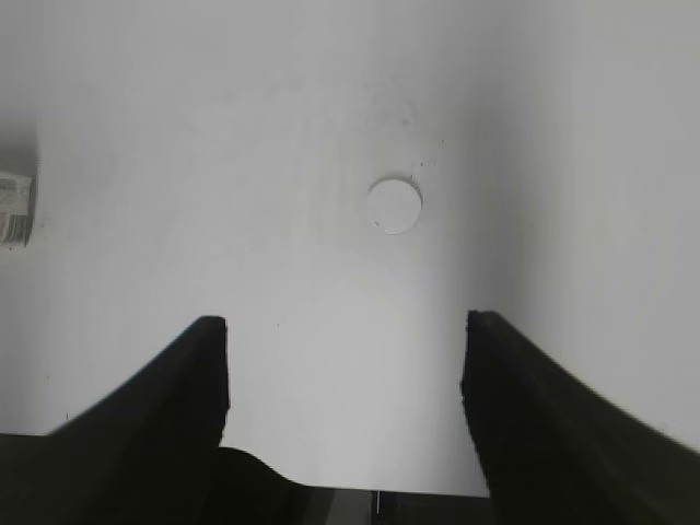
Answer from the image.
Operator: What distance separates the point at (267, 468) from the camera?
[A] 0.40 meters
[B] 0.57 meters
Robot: [A] 0.40 meters
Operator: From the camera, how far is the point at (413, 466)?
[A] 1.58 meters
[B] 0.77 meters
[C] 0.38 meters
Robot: [C] 0.38 meters
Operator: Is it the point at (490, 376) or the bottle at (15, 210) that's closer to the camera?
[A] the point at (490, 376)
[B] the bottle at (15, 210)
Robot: [A] the point at (490, 376)
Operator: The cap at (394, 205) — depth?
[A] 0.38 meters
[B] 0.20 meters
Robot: [A] 0.38 meters
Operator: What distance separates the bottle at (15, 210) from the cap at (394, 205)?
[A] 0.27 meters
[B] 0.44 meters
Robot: [A] 0.27 meters
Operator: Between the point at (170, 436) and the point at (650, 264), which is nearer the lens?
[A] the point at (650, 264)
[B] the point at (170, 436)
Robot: [B] the point at (170, 436)
